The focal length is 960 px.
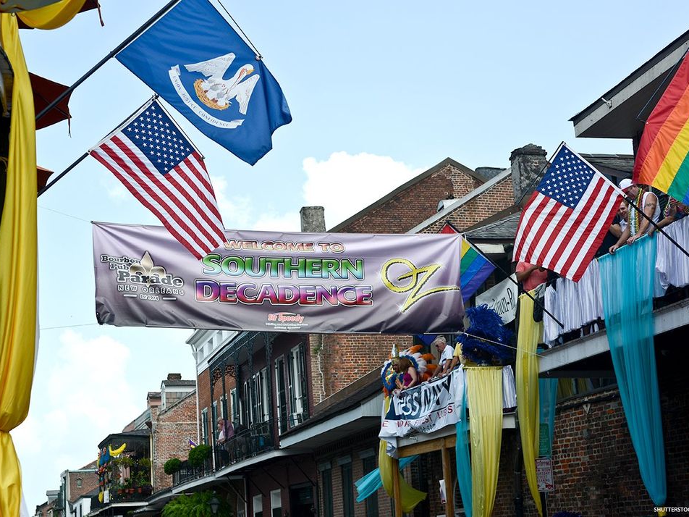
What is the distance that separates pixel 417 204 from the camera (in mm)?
28358

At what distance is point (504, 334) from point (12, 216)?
8.84 m

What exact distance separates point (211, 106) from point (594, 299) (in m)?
4.97

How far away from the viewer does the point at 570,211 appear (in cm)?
1061

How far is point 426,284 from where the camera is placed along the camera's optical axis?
41.9 feet

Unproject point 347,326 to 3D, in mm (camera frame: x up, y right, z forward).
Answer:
(-874, 33, 12352)

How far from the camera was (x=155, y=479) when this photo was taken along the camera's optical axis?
48101 mm

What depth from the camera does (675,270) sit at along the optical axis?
9865mm

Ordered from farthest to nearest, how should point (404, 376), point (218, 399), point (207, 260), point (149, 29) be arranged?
1. point (218, 399)
2. point (404, 376)
3. point (207, 260)
4. point (149, 29)

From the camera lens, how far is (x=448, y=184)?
94.9 feet

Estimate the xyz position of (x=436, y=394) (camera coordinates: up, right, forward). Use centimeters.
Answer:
(-218, 147, 1526)

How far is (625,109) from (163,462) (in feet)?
125

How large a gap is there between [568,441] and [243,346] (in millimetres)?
16174

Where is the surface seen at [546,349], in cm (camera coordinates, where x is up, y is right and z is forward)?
(-118, 263, 1247)

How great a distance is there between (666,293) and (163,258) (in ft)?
19.3

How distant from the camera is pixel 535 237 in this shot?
11.0 m

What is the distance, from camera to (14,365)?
602 centimetres

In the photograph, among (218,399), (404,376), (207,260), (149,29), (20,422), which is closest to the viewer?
(20,422)

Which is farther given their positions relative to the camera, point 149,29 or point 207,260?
point 207,260

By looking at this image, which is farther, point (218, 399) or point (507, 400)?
point (218, 399)

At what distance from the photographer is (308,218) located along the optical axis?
2894 cm

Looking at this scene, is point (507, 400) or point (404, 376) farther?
point (404, 376)

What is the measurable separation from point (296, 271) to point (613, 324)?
4053 millimetres
